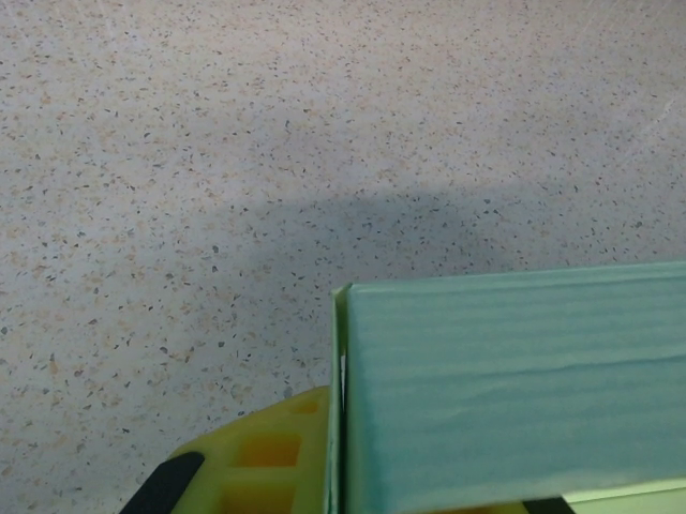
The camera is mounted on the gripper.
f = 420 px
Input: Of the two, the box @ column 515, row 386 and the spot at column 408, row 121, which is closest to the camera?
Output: The box @ column 515, row 386
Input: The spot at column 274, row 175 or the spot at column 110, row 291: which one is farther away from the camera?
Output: The spot at column 274, row 175
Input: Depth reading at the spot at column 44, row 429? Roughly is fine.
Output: 17 centimetres
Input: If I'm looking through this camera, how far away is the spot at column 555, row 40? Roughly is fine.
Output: 38 centimetres
